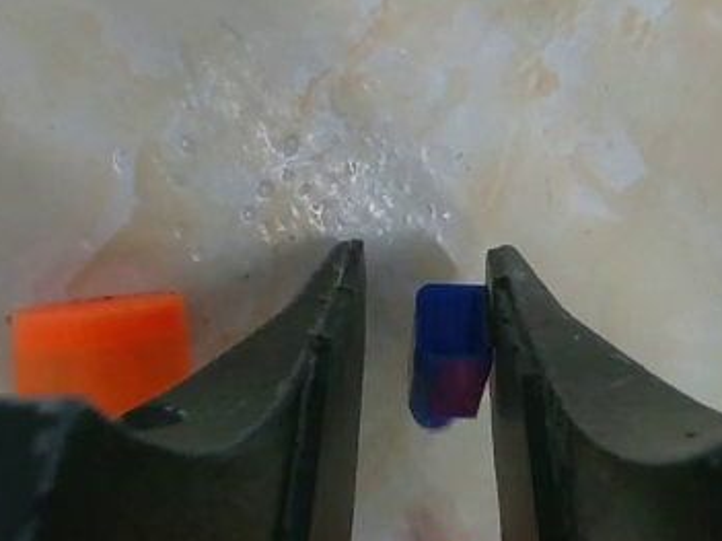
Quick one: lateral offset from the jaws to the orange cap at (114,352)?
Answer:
Left 1.9 in
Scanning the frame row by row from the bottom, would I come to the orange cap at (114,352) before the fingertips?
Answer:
Yes
